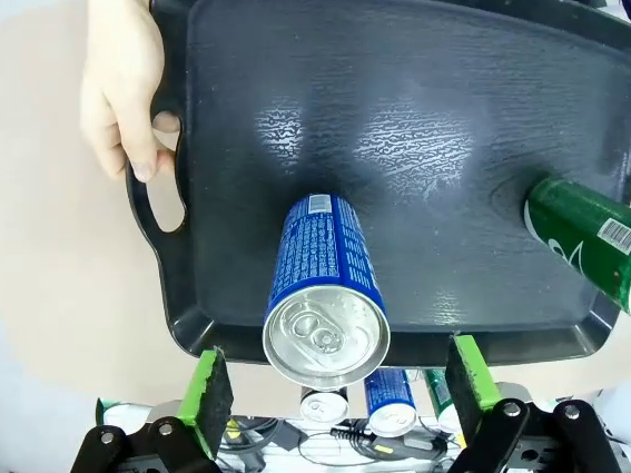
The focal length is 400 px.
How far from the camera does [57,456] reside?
1.968 m

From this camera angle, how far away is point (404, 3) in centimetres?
28.3

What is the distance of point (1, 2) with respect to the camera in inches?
14.27

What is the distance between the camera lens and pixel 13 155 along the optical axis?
0.426m

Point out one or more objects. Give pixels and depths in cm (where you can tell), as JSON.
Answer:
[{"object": "black tray", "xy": [452, 171], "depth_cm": 34.1}, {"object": "blue Pocari Sweat can", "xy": [324, 293]}]

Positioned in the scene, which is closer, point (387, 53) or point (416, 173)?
point (387, 53)

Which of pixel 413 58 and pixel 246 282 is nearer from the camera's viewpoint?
pixel 413 58

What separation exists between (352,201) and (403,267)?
0.274 ft

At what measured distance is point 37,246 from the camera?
18.58 inches

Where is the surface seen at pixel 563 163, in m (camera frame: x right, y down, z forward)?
(0.238, -0.071, 0.333)

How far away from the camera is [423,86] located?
31.2cm

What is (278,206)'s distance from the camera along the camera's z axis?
1.170 feet

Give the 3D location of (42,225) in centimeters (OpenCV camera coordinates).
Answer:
(-37.0, -1.6, 46.1)

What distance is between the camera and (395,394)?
1.277 feet

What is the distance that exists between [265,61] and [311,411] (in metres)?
0.345

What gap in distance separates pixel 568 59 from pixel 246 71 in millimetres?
288

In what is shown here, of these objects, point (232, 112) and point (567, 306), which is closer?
point (232, 112)

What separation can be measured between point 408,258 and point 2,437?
3.113 metres
